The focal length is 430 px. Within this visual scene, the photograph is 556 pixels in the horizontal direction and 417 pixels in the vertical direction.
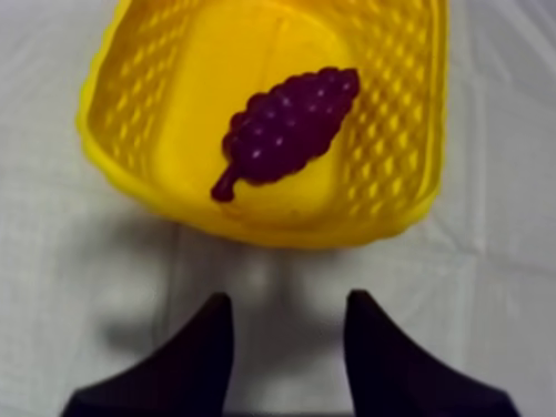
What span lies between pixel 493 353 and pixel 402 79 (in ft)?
0.742

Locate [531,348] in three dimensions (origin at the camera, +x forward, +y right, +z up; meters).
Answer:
(0.311, 0.216, -0.122)

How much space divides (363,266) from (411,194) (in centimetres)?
9.5

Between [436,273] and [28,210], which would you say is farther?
[436,273]

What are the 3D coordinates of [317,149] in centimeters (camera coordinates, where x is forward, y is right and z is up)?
(26.3, 2.4, 3.7)

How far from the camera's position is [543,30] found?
38.1 centimetres

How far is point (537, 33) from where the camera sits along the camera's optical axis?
37.7 cm

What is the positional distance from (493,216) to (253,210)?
19.7cm

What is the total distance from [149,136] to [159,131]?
0.012 meters

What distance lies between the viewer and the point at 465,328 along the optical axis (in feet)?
0.993

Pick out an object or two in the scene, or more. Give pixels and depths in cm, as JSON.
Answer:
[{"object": "yellow basket", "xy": [411, 145], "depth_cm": 23.9}]

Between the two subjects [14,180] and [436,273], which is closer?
[14,180]

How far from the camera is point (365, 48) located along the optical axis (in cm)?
30.9

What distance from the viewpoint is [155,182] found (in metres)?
0.275

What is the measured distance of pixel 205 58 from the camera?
299 millimetres

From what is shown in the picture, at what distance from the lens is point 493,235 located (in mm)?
321

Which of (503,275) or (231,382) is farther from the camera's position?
(503,275)

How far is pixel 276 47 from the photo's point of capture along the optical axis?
31.1cm
